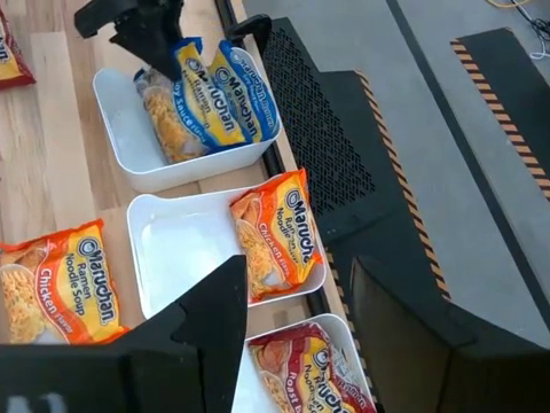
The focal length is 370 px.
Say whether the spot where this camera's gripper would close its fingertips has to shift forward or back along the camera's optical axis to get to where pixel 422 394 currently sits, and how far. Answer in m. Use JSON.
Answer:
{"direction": "back", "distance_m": 0.042}

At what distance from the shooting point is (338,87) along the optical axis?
1.728 meters

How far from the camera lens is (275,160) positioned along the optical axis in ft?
1.699

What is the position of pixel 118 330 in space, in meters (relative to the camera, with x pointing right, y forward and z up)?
(-0.164, 0.382, -0.130)

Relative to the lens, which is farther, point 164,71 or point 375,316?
point 164,71

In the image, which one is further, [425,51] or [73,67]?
[425,51]

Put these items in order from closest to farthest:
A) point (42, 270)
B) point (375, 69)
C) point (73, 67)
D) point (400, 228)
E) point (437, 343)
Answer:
point (437, 343), point (42, 270), point (73, 67), point (400, 228), point (375, 69)

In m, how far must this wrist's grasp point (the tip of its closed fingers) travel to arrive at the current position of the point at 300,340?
0.321

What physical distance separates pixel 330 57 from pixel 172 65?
1.567 m

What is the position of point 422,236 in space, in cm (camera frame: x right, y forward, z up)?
(63.1, 159.9, -13.1)

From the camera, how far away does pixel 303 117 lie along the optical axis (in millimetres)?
913

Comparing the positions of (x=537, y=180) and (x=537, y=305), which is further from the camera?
(x=537, y=180)

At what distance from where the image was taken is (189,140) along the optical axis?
1.465 feet

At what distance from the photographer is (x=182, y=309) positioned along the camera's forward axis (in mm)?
71

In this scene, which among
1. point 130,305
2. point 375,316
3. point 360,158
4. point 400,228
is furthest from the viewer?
point 400,228

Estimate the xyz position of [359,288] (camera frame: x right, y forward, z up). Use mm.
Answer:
(22, 96, -21)

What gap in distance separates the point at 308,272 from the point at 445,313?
13.30 inches

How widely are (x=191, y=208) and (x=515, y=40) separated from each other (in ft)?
8.516

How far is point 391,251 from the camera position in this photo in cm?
147.4

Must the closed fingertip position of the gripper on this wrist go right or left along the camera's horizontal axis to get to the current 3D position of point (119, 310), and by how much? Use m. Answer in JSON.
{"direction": "left", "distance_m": 0.176}

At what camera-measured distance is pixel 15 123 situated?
45.3 centimetres

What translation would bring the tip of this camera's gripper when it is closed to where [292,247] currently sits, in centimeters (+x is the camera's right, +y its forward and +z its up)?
(1.1, 29.9, -2.5)

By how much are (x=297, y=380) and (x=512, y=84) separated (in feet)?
7.683

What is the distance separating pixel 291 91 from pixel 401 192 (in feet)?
2.913

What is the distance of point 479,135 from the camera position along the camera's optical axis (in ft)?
6.226

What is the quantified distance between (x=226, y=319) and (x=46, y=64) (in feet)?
1.817

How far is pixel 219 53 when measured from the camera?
17.82 inches
